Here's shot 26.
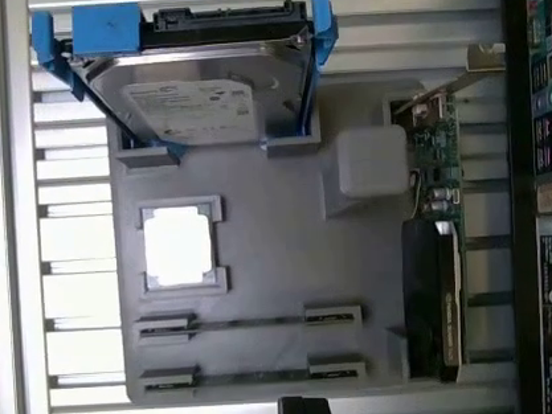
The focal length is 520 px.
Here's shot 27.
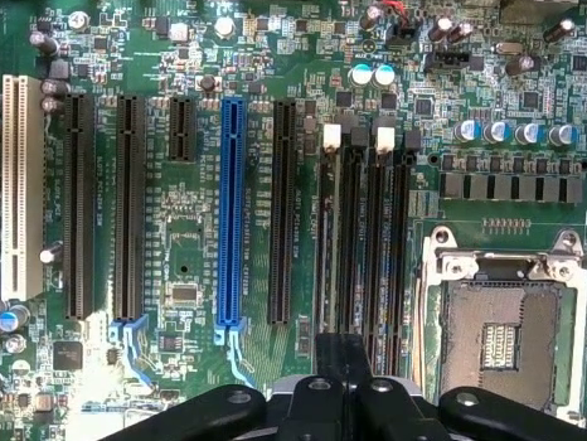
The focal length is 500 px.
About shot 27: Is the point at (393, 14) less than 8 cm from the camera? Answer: no
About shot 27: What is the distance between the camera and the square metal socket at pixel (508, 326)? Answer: Roughly 21.3 cm.
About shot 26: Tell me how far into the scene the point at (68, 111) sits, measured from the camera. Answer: I'd estimate 36.8 cm.
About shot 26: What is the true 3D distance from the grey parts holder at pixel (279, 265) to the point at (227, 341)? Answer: That's roughly 6.3 cm.
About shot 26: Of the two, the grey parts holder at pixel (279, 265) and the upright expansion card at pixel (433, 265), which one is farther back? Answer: The farther one is the grey parts holder.
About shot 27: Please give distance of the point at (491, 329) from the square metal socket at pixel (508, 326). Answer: It's about 0.7 cm.
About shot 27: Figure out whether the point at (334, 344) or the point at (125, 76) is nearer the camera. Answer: The point at (334, 344), I think.
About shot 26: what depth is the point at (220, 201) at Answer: Around 34.4 cm.
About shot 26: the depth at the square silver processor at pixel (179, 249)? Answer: It's roughly 33.7 cm from the lens.
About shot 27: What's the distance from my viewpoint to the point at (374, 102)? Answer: 20.3 cm.
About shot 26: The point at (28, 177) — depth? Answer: The camera is 36.3 cm from the point at (28, 177).
